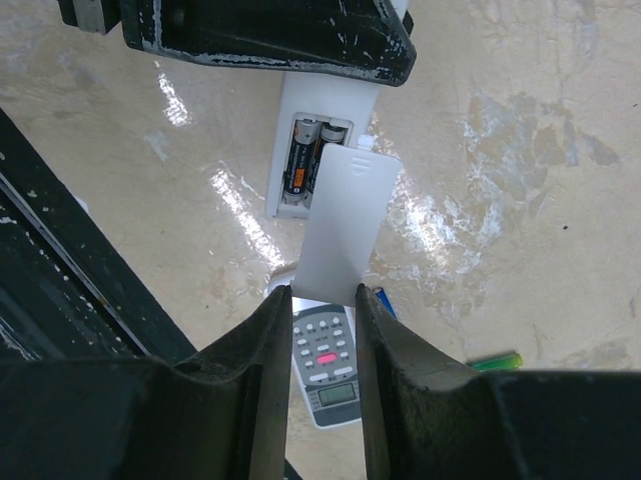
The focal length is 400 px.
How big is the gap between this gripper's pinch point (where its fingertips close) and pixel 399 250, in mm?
148

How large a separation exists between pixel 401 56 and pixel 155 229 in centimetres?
21.1

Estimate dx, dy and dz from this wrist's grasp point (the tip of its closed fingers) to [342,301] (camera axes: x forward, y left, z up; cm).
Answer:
(0.3, -0.7, -0.3)

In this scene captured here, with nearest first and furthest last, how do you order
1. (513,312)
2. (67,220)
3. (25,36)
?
(25,36)
(67,220)
(513,312)

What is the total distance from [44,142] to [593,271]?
1.315ft

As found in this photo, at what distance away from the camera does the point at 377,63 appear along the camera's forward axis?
0.418 feet

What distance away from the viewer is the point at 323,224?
0.465 ft

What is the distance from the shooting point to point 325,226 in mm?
142

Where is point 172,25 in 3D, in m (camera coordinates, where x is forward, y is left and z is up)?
(0.107, 0.043, 0.061)

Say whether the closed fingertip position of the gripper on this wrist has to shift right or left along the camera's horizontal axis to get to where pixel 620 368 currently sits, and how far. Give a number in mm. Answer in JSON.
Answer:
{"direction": "right", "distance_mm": 26}

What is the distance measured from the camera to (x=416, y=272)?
0.962 feet

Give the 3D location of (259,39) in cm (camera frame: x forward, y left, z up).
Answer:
(11.8, 2.1, 6.2)

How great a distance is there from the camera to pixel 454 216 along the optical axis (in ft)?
0.925

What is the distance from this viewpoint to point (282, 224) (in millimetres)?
277

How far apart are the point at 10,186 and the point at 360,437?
1.084 feet

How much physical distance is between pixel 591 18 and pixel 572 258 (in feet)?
0.534

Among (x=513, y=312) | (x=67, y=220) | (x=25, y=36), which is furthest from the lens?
(x=513, y=312)

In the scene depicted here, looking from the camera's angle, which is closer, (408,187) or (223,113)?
(223,113)

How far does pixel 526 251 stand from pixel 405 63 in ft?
0.704

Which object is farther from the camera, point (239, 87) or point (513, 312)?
point (513, 312)

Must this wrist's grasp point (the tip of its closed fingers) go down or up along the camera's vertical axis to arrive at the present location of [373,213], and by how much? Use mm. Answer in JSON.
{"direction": "up", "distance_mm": 29}

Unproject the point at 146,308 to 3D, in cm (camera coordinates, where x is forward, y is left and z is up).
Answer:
(30.7, 14.2, -4.9)

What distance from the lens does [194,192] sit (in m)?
0.267

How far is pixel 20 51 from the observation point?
9.35 inches

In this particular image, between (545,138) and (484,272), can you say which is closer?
(545,138)

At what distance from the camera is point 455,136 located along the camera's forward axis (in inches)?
10.44

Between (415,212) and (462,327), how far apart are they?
0.336ft
